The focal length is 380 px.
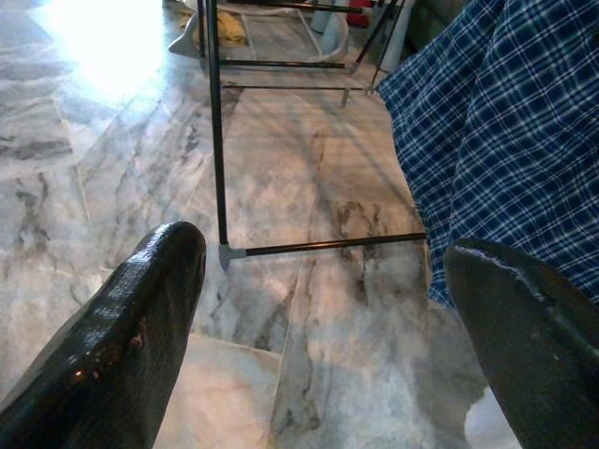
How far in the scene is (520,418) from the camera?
73 mm

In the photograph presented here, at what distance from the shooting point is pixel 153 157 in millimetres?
994

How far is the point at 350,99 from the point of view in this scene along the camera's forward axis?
4.288 feet

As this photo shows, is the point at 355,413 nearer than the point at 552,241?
No

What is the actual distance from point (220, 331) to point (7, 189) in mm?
601

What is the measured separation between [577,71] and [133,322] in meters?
0.404

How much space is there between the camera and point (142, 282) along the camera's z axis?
0.068 m

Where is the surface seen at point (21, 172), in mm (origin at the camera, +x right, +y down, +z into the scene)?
(-670, -127, 895)

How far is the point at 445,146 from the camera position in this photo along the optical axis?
0.466 m

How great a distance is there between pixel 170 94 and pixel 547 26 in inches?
41.46

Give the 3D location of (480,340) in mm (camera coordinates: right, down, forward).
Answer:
(40, 26, 85)

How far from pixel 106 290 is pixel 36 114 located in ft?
3.959

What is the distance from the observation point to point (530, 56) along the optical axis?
13.67 inches

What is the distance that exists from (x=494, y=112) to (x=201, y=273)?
0.388 m

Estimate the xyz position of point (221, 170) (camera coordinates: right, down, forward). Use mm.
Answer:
(-157, -105, 725)

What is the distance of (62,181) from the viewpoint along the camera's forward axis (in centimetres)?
89.8

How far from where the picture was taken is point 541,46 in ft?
1.114

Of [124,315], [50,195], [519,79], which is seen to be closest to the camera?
[124,315]

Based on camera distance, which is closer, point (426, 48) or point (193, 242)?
point (193, 242)

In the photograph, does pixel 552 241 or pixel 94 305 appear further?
pixel 552 241

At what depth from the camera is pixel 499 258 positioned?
0.079 m

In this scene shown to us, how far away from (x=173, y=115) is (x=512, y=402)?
1165 millimetres

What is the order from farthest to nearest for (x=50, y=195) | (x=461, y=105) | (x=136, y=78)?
(x=136, y=78), (x=50, y=195), (x=461, y=105)
